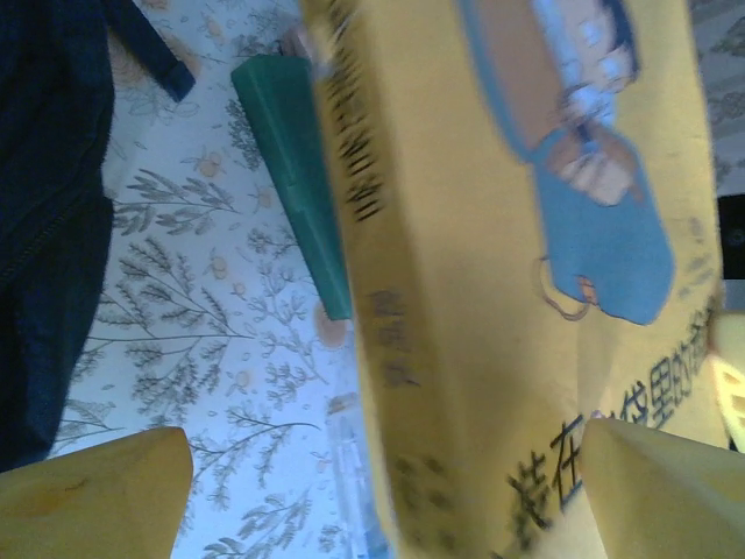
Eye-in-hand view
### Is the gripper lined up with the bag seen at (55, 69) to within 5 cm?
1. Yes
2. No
2

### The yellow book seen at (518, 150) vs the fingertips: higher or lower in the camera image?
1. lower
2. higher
2

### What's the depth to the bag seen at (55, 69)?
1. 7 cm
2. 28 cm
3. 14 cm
3

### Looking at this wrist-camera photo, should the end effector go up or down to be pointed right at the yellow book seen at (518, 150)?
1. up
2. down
1

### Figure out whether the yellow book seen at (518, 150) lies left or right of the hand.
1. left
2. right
2

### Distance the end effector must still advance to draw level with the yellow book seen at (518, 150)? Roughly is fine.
3 cm

